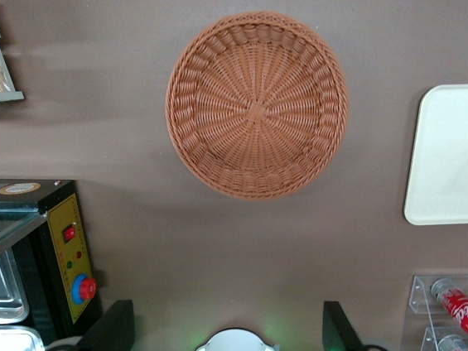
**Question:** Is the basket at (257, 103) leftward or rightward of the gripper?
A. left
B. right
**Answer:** B. right

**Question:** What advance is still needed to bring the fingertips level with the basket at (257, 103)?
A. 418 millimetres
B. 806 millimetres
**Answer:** A. 418 millimetres

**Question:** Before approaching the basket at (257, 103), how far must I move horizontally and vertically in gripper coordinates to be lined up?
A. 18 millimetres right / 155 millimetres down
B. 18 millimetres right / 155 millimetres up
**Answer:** B. 18 millimetres right / 155 millimetres up

